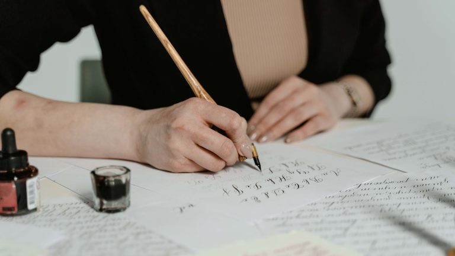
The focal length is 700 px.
Question: Looking at the ink bottle seen at x=111, y=188, how wide is it?
Answer: roughly 1.5 in

Question: Looking at the calligraphy pen, how wide is it?
Answer: roughly 0.3 in

Question: Determine the length of the calligraphy pen.
Answer: roughly 7.8 in

Question: Pick the nearer of the ink bottle seen at x=111, y=188 and the calligraphy pen.
Answer: the ink bottle

